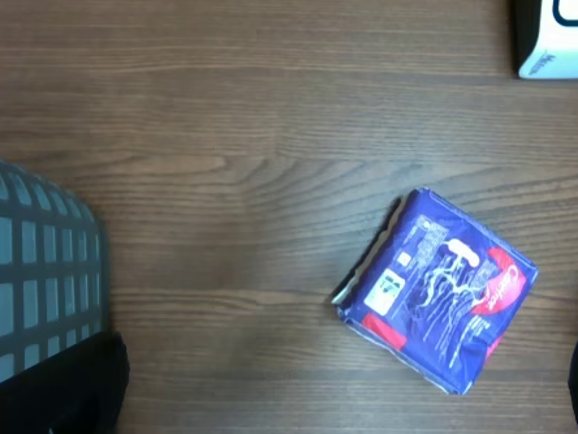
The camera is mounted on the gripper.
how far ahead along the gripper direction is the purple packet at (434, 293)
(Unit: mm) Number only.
201
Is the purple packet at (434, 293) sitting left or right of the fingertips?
right
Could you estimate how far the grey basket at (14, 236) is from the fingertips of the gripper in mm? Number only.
226
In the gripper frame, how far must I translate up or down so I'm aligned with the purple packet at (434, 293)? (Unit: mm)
140 down
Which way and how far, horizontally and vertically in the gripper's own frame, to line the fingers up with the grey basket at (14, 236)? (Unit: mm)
180 left, 45 down
